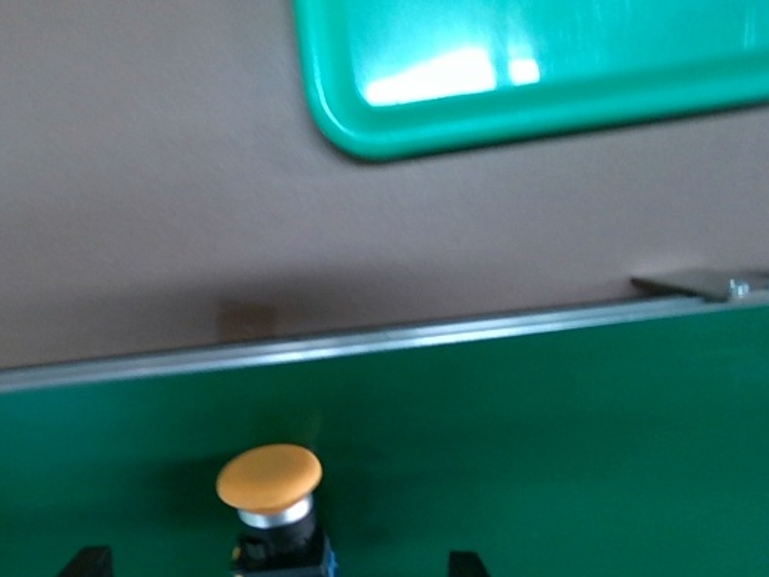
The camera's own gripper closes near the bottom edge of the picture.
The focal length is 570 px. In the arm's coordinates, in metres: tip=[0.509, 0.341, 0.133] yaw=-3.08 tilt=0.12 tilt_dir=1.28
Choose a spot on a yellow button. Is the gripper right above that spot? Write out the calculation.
Yellow button: pixel (275, 549)
Where the gripper would land: (296, 499)
Offset right in the picture ≈ -0.008 m
Offset up in the picture ≈ -0.020 m
Picture right, in the arm's axes = (cos(yaw), sin(yaw)) = (cos(-3.08), sin(-3.08)) = (-0.998, -0.062)
Picture up, in the arm's axes = (-sin(yaw), cos(yaw)) = (0.062, -0.998)
Move = offset right · picture right + offset up · picture up = -0.008 · (-0.998, -0.062) + (-0.020) · (0.062, -0.998) = (0.007, 0.020) m
Goal = tip + move = (0.509, 0.341) + (0.007, 0.020) = (0.516, 0.361) m
Length of the move = √(0.007² + 0.020²) = 0.021 m
Lined up (within 0.02 m)? 0.021 ≥ 0.02, so no
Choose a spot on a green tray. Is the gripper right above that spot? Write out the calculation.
Green tray: pixel (541, 89)
Where the gripper would land: (296, 499)
Offset right in the picture ≈ 0.107 m
Offset up in the picture ≈ 0.152 m
Picture right, in the arm's axes = (cos(yaw), sin(yaw)) = (cos(-3.08), sin(-3.08)) = (-0.998, -0.062)
Picture up, in the arm's axes = (-sin(yaw), cos(yaw)) = (0.062, -0.998)
Move = offset right · picture right + offset up · picture up = 0.107 · (-0.998, -0.062) + 0.152 · (0.062, -0.998) = (-0.097, -0.158) m
Goal = tip + move = (0.509, 0.341) + (-0.097, -0.158) = (0.412, 0.183) m
Length of the move = √((-0.097)² + (-0.158)²) = 0.185 m
Lined up (within 0.02 m)? 0.185 ≥ 0.02, so no
